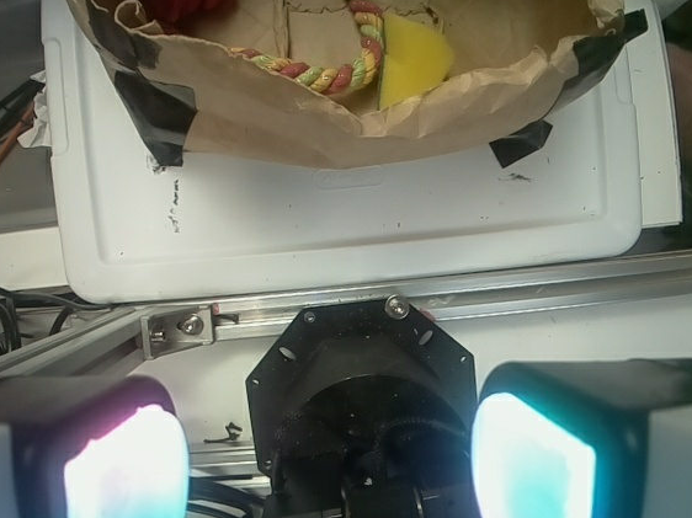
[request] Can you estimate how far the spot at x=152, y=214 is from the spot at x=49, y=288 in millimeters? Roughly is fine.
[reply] Approximately 126 mm.
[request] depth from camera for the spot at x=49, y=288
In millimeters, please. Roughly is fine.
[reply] Approximately 315 mm.
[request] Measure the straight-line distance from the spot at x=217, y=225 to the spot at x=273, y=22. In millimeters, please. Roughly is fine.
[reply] Approximately 151 mm.
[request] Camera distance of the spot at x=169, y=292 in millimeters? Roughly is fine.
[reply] Approximately 286 mm.
